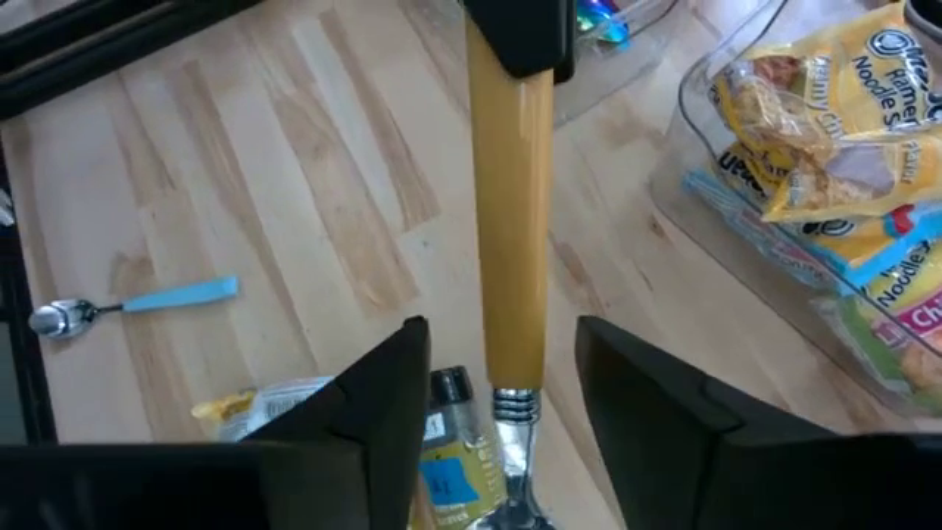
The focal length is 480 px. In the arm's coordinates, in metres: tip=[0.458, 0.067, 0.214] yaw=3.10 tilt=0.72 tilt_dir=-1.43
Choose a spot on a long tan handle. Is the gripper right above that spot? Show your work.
Long tan handle: pixel (511, 102)
Spot straight below the gripper: (514, 345)
Gap right in the picture ≈ 0.002 m
Gap up in the picture ≈ 0.042 m
Picture right, in the arm's axes = (cos(yaw), sin(yaw)) = (cos(3.10), sin(3.10)) = (-0.999, 0.042)
Picture up, in the arm's axes = (-sin(yaw), cos(yaw)) = (-0.042, -0.999)
Move = gap right × picture right + gap up × picture up = 0.002 × (-0.999, 0.042) + 0.042 × (-0.042, -0.999) = (-0.004, -0.042) m
Goal = tip + move = (0.458, 0.067) + (-0.004, -0.042) = (0.454, 0.025) m
Distance to move = √((-0.004)² + (-0.042)²) = 0.042 m
Lined up (within 0.02 m)? 0.042 ≥ 0.02, so no
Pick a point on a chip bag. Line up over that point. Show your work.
Chip bag: pixel (829, 102)
Spot straight below the gripper: (514, 345)
Gap right in the picture ≈ 0.167 m
Gap up in the picture ≈ 0.151 m
Picture right, in the arm's axes = (cos(yaw), sin(yaw)) = (cos(3.10), sin(3.10)) = (-0.999, 0.042)
Picture up, in the arm's axes = (-sin(yaw), cos(yaw)) = (-0.042, -0.999)
Move = gap right × picture right + gap up × picture up = 0.167 × (-0.999, 0.042) + 0.151 × (-0.042, -0.999) = (-0.173, -0.144) m
Goal = tip + move = (0.458, 0.067) + (-0.173, -0.144) = (0.285, -0.077) m
Distance to move = √((-0.173)² + (-0.144)²) = 0.225 m
Lined up to begin with (within 0.02 m)? 0.225 ≥ 0.02, so no
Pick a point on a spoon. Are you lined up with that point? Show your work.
Spoon: pixel (61, 321)
Spot straight below the gripper: (514, 345)
Gap right in the picture ≈ -0.343 m
Gap up in the picture ≈ 0.056 m
Picture right, in the arm's axes = (cos(yaw), sin(yaw)) = (cos(3.10), sin(3.10)) = (-0.999, 0.042)
Picture up, in the arm's axes = (-sin(yaw), cos(yaw)) = (-0.042, -0.999)
Move = gap right × picture right + gap up × picture up = -0.343 × (-0.999, 0.042) + 0.056 × (-0.042, -0.999) = (0.340, -0.070) m
Goal = tip + move = (0.458, 0.067) + (0.340, -0.070) = (0.798, -0.003) m
Distance to move = √(0.340² + (-0.070)²) = 0.347 m
Lined up (within 0.02 m)? 0.347 ≥ 0.02, so no
